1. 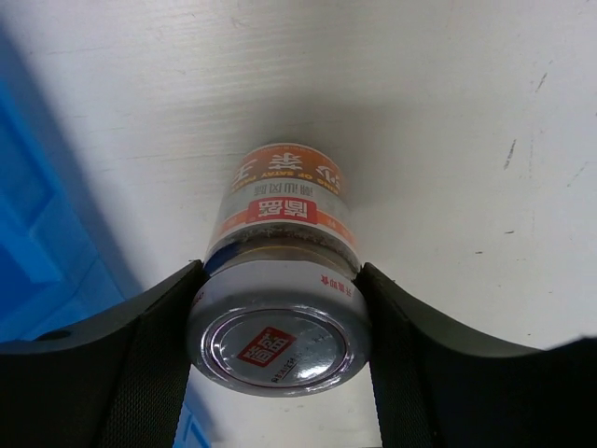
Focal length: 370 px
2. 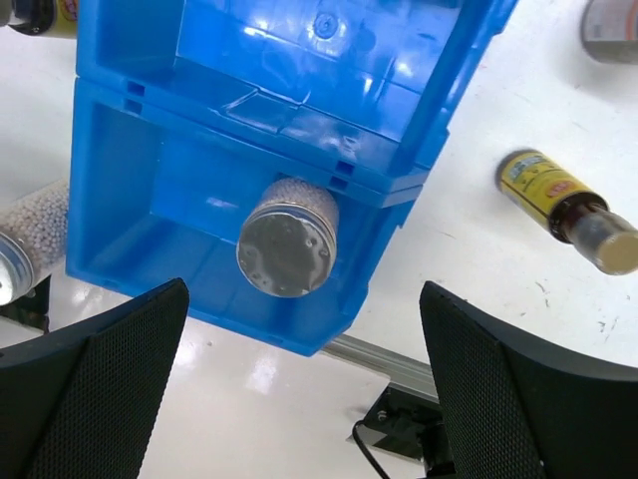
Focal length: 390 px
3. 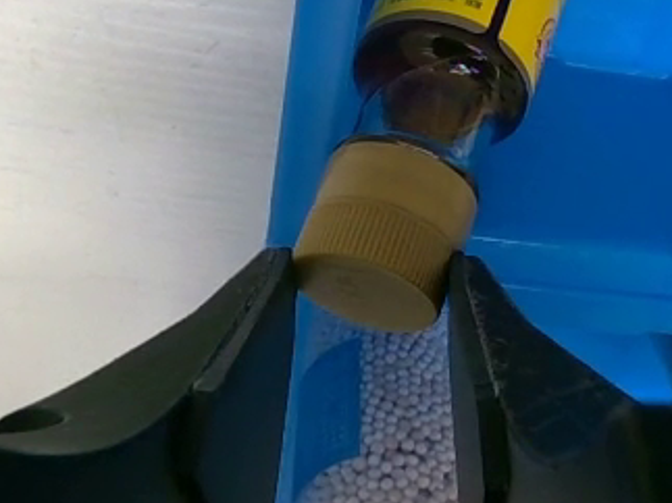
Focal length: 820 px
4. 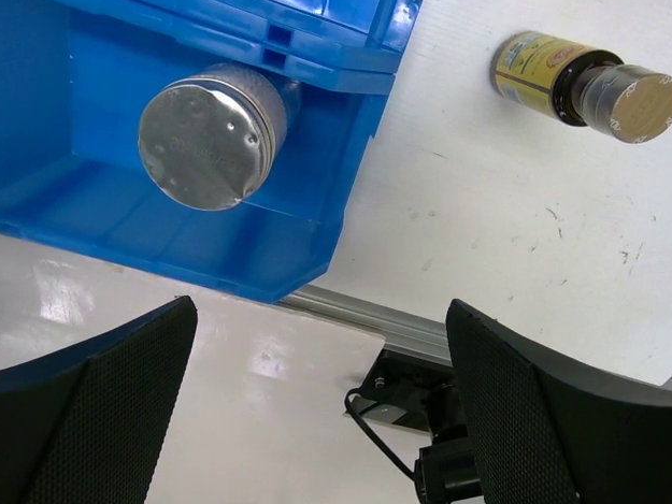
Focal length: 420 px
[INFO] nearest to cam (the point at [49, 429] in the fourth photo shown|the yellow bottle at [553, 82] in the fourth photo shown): The point at [49, 429] in the fourth photo shown
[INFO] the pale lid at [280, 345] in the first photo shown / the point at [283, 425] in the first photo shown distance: 13 inches
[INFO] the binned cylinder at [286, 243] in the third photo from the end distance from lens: 9 inches
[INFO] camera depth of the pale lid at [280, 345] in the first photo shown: 4 inches
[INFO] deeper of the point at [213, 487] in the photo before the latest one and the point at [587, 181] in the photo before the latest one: The point at [587, 181] in the photo before the latest one
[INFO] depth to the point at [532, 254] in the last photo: 15 inches
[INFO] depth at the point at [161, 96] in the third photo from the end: 9 inches
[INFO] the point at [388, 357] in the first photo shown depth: 4 inches
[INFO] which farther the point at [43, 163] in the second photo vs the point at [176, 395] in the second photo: The point at [176, 395] in the second photo
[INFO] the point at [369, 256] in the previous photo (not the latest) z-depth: 5 inches
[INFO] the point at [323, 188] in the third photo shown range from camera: 6 inches
